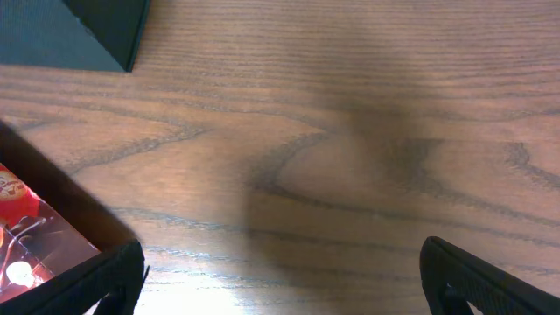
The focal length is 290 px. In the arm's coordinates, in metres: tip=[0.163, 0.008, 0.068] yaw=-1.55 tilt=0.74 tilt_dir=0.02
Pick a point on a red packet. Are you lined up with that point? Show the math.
Red packet: at (44, 248)
Where the gripper would land if lowered vertically: (277, 255)
Offset right in the image ≈ -0.114 m
Offset up in the image ≈ 0.002 m
Image right, in the arm's axes = (cos(yaw), sin(yaw)) = (cos(-1.55), sin(-1.55)) = (0.021, -1.000)
Image up, in the arm's axes = (-sin(yaw), cos(yaw)) = (1.000, 0.021)
Move = offset right × image right + offset up × image up = -0.114 × (0.021, -1.000) + 0.002 × (1.000, 0.021) = (0.000, 0.114) m
New position = tip + move = (0.163, 0.008) + (0.000, 0.114) = (0.163, 0.122) m
Distance to move = √(0.000² + 0.114²) = 0.114 m
Lined up (within 0.02 m)? 0.114 ≥ 0.02, so no
